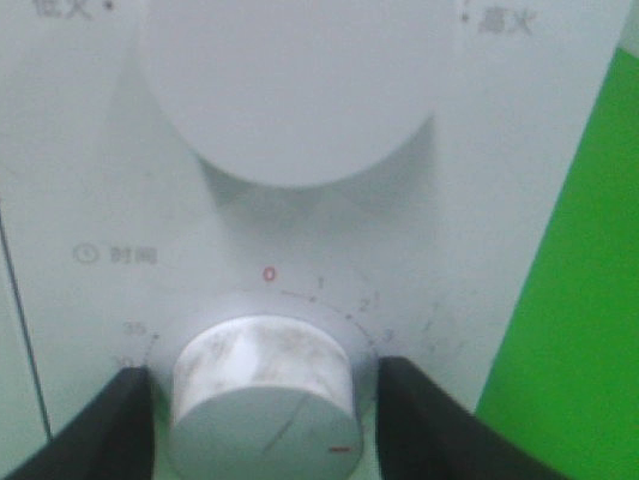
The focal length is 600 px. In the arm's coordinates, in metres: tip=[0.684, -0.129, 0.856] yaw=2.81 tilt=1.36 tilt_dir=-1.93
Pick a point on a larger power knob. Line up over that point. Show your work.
Larger power knob: pixel (291, 77)
Spot straight below the gripper: (256, 401)
Gap right in the picture ≈ -0.006 m, ignoring height (the point only appears right of the landing spot because of the viewpoint)
Gap up in the picture ≈ -0.015 m, ignoring height (the point only appears above the landing spot because of the viewpoint)
Picture right, in the arm's axes = (cos(yaw), sin(yaw)) = (cos(2.81), sin(2.81)) = (-0.946, 0.326)
Picture up, in the arm's axes = (-sin(yaw), cos(yaw)) = (-0.326, -0.946)
Move = gap right · picture right + gap up · picture up = -0.006 · (-0.946, 0.326) + (-0.015) · (-0.326, -0.946) = (0.011, 0.012) m
Goal = tip + move = (0.684, -0.129) + (0.011, 0.012) = (0.695, -0.117) m
Length of the move = √(0.011² + 0.012²) = 0.016 m
Lined up already (within 0.02 m)? 0.016 < 0.02, so yes
